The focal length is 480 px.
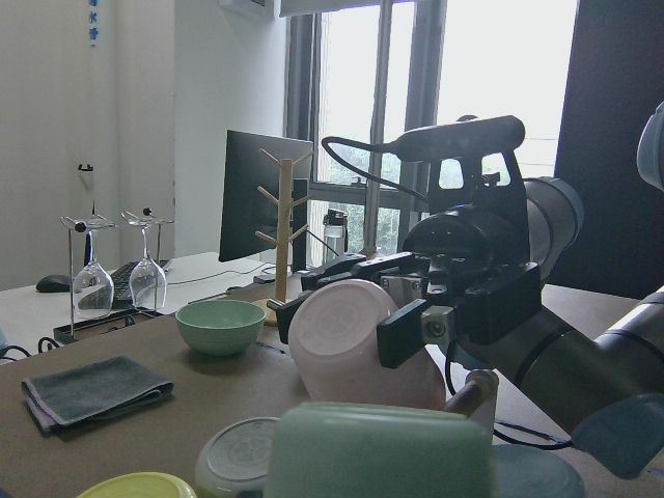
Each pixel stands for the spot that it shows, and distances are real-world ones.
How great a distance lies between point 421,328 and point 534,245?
0.202 meters

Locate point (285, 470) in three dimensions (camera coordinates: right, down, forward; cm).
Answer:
(-1.0, 4.7, 10.3)

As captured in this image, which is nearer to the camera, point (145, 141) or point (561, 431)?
point (561, 431)

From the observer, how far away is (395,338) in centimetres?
22.0

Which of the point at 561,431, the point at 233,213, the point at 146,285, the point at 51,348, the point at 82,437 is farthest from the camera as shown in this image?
the point at 233,213

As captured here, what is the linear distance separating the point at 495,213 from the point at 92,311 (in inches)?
36.73

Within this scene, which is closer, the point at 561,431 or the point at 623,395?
the point at 623,395

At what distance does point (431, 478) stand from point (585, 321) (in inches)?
41.18

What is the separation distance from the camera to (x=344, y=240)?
1.525m

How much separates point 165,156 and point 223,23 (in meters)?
0.781

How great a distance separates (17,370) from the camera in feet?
2.072

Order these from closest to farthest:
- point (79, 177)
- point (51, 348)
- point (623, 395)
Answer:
point (623, 395) → point (51, 348) → point (79, 177)

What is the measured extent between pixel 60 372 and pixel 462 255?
1.740ft

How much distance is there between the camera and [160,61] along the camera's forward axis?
7.529 feet

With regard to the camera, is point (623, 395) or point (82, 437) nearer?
point (623, 395)

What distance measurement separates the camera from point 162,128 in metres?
2.361

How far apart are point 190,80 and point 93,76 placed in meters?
0.467

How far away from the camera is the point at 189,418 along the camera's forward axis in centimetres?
54.7

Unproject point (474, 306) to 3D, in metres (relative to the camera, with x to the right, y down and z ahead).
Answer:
(0.070, 0.027, 0.237)

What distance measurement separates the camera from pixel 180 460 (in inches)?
18.58

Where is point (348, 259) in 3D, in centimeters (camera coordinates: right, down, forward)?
(1.1, 0.6, 33.2)

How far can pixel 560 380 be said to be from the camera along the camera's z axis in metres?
0.355

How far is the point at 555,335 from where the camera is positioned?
36.7 cm
